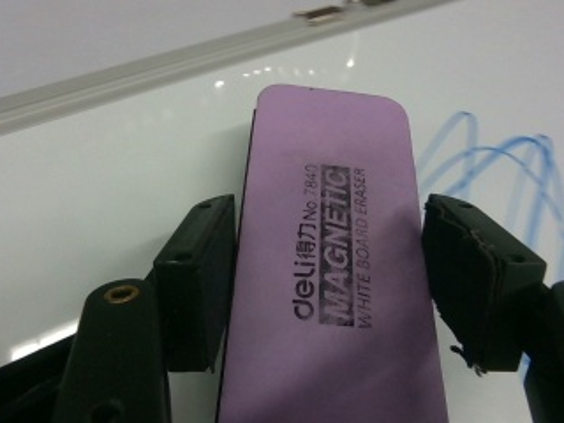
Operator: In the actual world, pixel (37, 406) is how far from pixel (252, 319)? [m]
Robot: Approximately 0.038 metres
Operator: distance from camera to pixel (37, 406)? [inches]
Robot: Approximately 2.4 inches
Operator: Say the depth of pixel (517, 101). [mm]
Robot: Approximately 175 millimetres
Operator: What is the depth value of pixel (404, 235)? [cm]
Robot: Approximately 9.1 centimetres
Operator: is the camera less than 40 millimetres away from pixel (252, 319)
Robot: Nope
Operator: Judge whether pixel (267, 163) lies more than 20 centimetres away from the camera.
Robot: Nope
